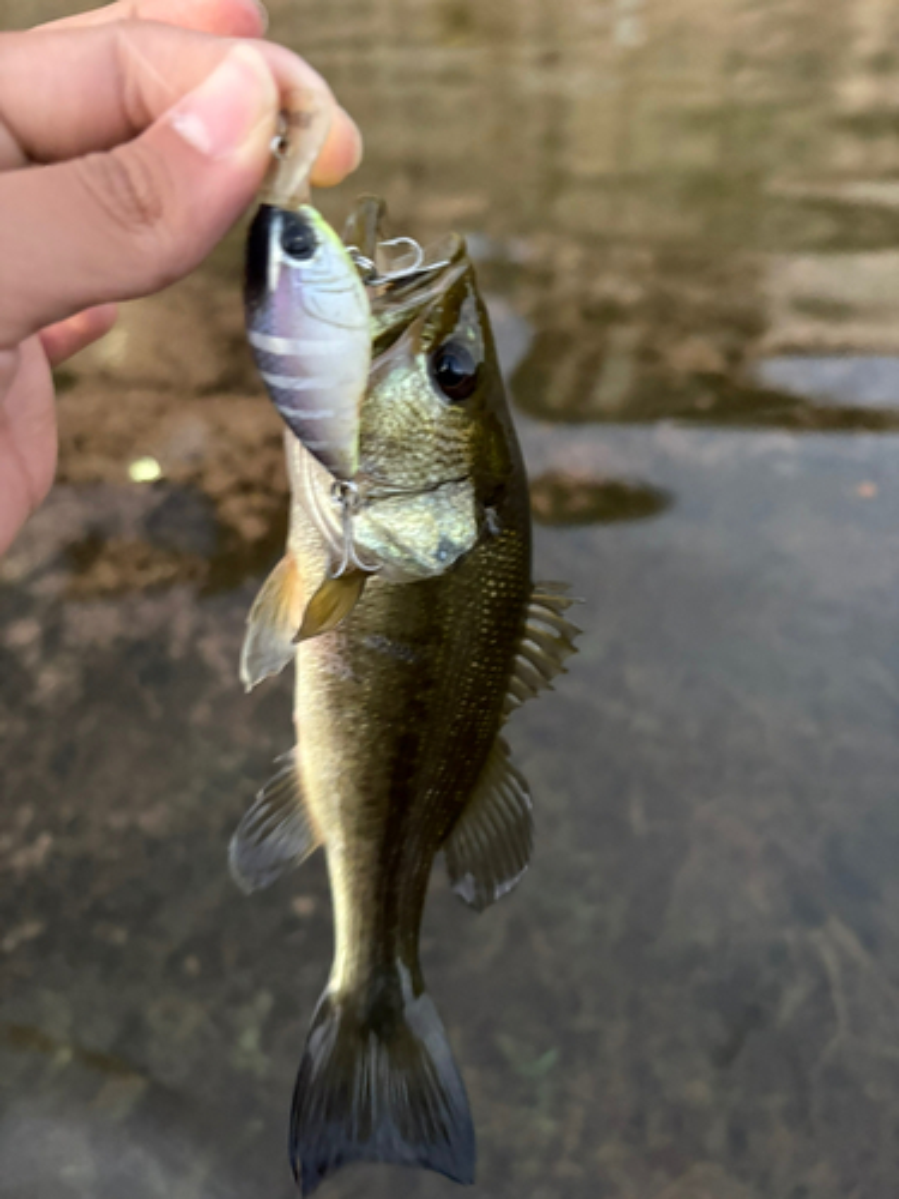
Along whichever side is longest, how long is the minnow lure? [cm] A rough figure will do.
6 centimeters
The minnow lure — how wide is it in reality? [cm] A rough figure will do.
2 centimeters
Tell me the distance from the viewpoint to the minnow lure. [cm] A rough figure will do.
14 centimeters
